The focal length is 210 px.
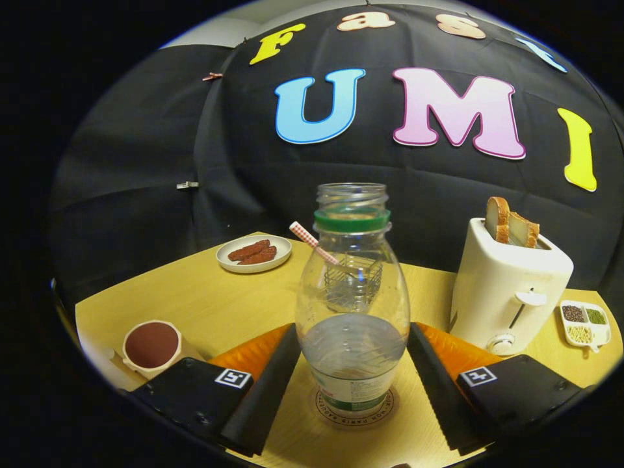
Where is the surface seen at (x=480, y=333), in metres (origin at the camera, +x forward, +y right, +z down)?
(0.164, 0.189, 0.135)

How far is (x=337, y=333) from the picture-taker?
0.088 m

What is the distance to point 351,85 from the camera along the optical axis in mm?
476

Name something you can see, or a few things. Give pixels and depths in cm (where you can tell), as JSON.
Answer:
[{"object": "toaster", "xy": [508, 292], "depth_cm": 13.6}, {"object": "cup", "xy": [152, 346]}, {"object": "coaster", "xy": [356, 420]}]

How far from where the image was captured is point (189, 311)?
32.2 cm

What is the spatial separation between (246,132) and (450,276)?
35.82 inches

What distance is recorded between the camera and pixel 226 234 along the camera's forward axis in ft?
3.313

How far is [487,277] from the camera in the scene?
157mm

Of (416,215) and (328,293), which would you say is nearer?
(328,293)

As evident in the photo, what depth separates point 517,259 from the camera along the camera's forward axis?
0.132m

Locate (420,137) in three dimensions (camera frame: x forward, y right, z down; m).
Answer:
(0.425, 0.252, -0.281)

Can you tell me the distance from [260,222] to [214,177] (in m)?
0.392

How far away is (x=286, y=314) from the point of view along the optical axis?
1.063ft

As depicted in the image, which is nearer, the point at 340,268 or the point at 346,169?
the point at 340,268

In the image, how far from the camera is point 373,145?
0.500 metres

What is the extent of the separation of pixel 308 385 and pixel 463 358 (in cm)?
18.3

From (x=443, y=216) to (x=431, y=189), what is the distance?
0.083 meters

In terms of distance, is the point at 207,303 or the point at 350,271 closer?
the point at 350,271
